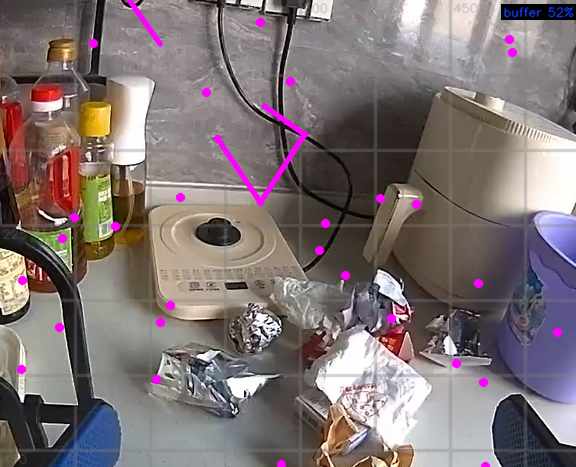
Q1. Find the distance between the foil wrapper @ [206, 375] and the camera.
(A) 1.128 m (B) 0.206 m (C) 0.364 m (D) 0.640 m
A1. (C)

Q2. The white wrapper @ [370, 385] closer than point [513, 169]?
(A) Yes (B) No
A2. (A)

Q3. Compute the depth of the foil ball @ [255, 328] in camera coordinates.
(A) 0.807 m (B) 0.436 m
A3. (B)

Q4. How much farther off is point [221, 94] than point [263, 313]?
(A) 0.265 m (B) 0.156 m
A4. (B)

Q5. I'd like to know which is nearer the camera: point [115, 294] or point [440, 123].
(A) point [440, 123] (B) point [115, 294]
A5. (B)

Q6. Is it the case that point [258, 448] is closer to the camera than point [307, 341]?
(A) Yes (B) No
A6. (A)

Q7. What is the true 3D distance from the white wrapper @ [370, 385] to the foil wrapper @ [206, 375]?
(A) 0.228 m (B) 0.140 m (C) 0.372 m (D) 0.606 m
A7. (B)

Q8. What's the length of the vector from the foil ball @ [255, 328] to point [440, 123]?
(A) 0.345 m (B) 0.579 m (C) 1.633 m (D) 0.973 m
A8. (A)

